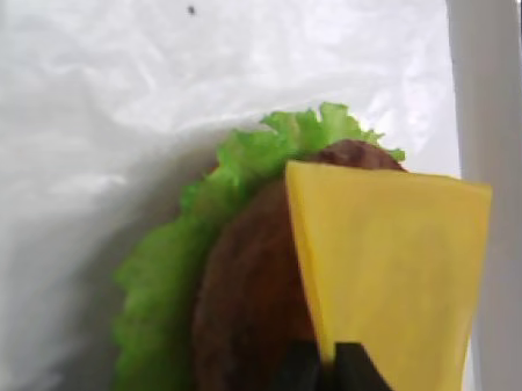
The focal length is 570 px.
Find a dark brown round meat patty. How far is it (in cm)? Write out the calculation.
Location: (252, 310)
Edge pixels: (195, 316), (303, 295)
Size in the image = √((303 − 195)² + (316 − 295)²) = 110 px
Real size ≈ 2.6 cm
Depth = focal length × real size ÷ size in the image = 570 × 2.6 ÷ 110 = 13.5 cm
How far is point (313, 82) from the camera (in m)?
0.184
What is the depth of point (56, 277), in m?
0.142
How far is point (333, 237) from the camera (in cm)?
13.3
